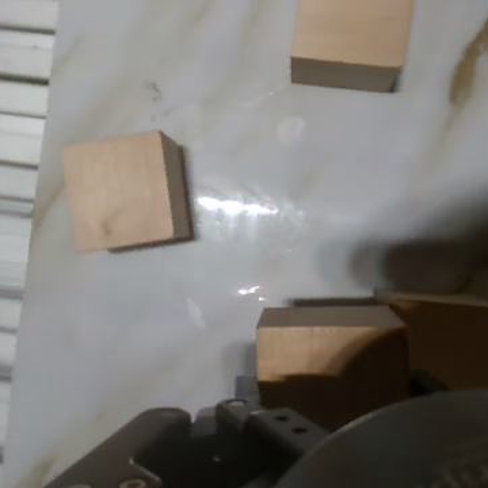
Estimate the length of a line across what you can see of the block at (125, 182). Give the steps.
Physical size ≈ 5.1 cm
Endpoints: (119, 138), (135, 246)
Size in pixels = sqrt((135 - 119)^2 + (246 - 138)^2) = 109 px
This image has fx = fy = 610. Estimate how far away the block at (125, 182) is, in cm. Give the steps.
Depth = focal length * physical size / size in pixels = 610 * 5.1 / 109 = 28.5 cm
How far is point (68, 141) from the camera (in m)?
0.338
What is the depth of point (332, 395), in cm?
18.7
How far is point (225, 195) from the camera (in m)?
0.330
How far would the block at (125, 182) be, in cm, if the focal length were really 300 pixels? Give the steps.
Depth = focal length * physical size / size in pixels = 300 * 5.1 / 109 = 14.0 cm
